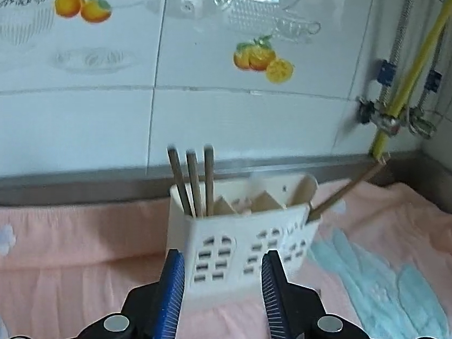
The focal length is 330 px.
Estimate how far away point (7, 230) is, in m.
0.35
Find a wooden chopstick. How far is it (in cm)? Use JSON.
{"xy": [187, 213], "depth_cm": 31.6}
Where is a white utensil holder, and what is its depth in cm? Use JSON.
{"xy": [266, 213], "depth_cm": 34.5}
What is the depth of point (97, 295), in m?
0.37
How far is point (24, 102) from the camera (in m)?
0.33
